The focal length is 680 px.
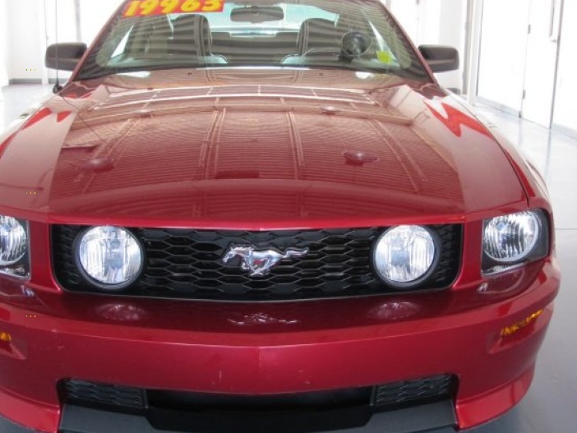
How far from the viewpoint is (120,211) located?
1342 mm

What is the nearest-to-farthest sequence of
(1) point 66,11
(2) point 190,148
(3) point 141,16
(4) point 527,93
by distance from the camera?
(2) point 190,148, (3) point 141,16, (4) point 527,93, (1) point 66,11

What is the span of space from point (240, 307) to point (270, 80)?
0.99m

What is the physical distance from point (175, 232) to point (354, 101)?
808 millimetres

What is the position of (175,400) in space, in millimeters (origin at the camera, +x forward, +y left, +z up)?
(1420, 237, -385)

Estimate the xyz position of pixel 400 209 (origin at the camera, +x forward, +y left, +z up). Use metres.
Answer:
(1.38, -0.23, 0.01)

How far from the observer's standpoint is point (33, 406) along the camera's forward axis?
1465 millimetres

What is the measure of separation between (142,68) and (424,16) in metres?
10.5

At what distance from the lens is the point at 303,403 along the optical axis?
55.8 inches

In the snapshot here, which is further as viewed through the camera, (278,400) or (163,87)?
(163,87)

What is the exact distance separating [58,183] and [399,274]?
752 mm

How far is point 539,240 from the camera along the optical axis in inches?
61.9

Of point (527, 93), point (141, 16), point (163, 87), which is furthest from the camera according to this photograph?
point (527, 93)

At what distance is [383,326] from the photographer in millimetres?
1337

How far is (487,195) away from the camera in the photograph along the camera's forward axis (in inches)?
58.1

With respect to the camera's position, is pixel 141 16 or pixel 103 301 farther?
pixel 141 16

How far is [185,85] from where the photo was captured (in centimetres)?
211

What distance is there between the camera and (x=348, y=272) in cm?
143

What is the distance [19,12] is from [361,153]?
11.0m

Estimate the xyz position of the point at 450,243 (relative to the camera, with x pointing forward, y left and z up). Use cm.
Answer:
(146, -35, -6)

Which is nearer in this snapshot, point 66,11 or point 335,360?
point 335,360

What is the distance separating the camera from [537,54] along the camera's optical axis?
7.84 metres

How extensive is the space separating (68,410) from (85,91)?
110cm
